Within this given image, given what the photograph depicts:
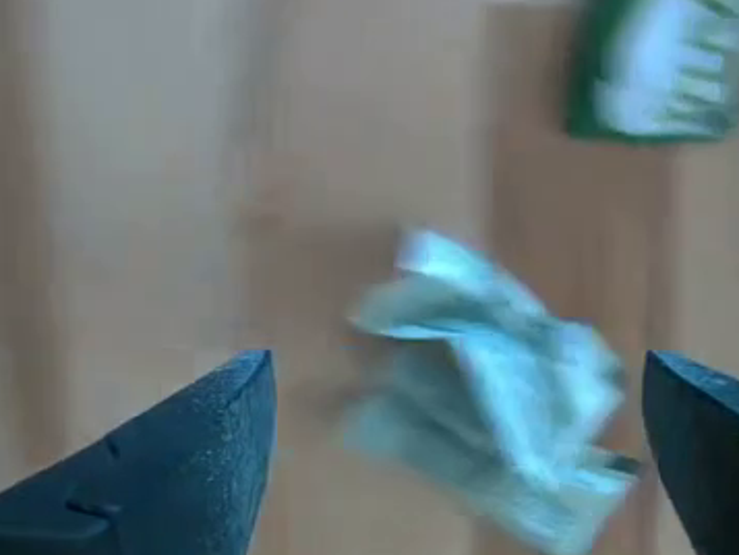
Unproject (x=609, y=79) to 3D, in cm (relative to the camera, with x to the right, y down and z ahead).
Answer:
(4.7, -3.9, 12.9)

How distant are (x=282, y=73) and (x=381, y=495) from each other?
9.3 centimetres

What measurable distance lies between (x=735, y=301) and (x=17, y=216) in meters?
0.151

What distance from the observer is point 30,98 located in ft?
0.438

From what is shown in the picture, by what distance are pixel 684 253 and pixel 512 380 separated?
4.8cm

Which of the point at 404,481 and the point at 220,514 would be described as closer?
the point at 220,514

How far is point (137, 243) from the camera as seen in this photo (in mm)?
140

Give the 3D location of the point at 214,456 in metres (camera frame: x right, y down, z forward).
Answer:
(-0.018, 0.021, 0.082)

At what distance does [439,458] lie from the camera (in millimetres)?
141

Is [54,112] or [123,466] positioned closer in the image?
[123,466]

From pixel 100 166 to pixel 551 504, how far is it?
0.117 meters

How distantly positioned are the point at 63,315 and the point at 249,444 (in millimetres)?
70

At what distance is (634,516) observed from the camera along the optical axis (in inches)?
6.03

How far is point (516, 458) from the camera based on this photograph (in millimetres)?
131

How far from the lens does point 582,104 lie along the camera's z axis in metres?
0.132

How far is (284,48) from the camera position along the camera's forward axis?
0.131 m

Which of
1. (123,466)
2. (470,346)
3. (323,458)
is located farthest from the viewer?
(323,458)

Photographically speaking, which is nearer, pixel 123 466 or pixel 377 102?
pixel 123 466

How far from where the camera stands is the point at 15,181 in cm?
13.7

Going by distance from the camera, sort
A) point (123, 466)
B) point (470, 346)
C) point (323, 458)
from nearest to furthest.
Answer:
point (123, 466), point (470, 346), point (323, 458)

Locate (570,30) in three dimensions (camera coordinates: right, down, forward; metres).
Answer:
(0.040, -0.049, 0.130)

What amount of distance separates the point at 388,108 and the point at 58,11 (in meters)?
0.065

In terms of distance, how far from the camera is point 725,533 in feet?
0.272
